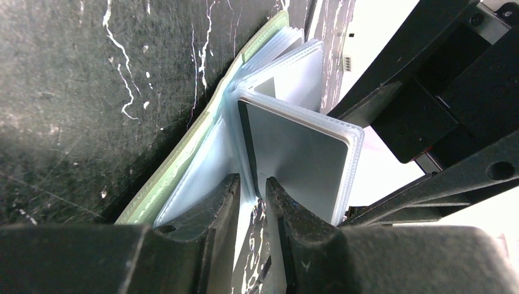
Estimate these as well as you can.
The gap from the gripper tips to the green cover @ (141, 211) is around 78 mm.
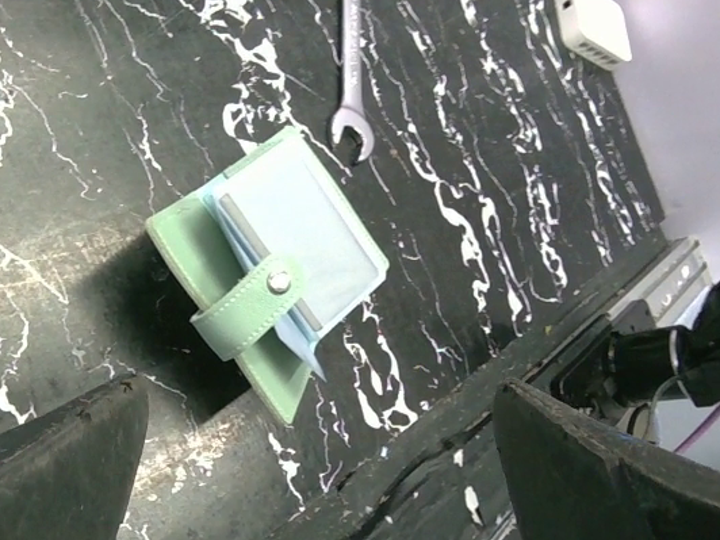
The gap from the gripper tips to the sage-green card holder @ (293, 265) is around 94 mm.
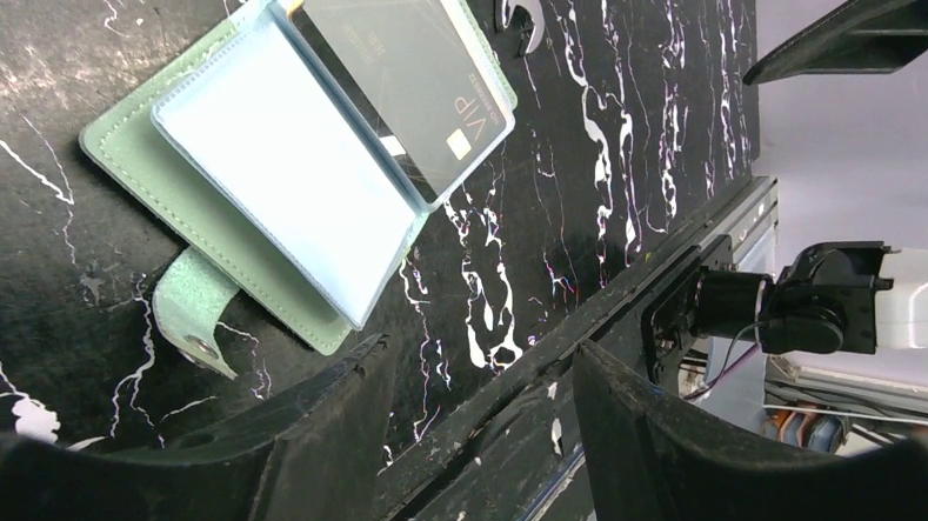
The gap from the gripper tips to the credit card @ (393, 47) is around 117 mm.
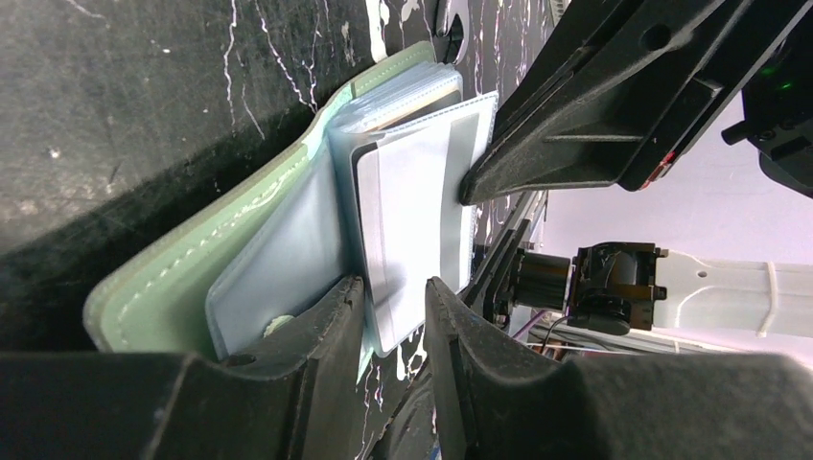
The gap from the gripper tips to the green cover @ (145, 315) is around 86 mm.
